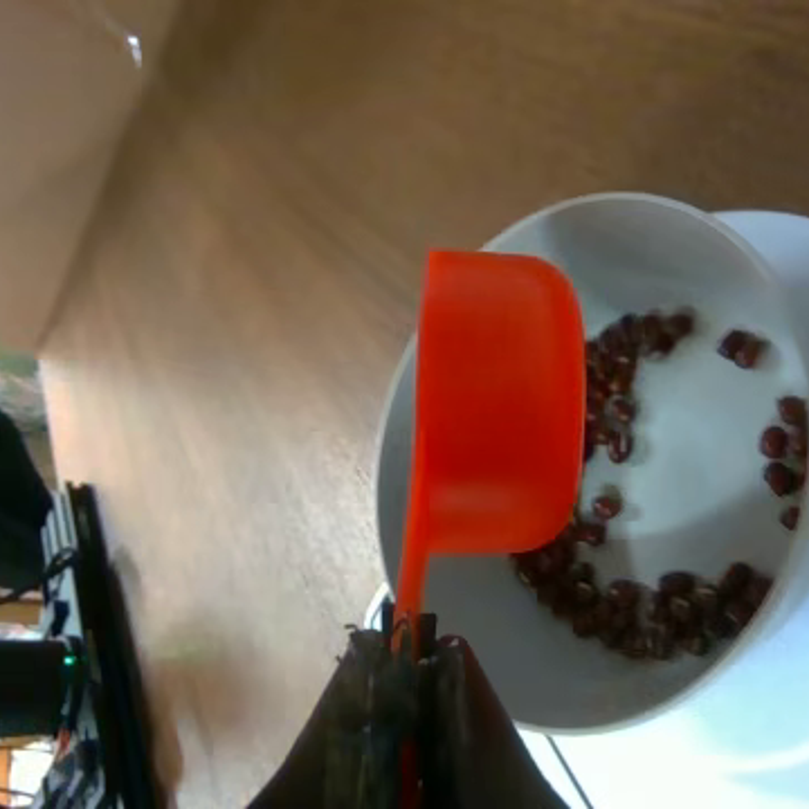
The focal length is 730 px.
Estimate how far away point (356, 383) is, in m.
0.38
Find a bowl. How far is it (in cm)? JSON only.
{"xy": [646, 255], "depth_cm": 18.3}
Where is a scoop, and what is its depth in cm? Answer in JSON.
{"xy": [497, 464], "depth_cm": 10.7}
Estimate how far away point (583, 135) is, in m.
0.30
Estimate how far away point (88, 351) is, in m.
0.75
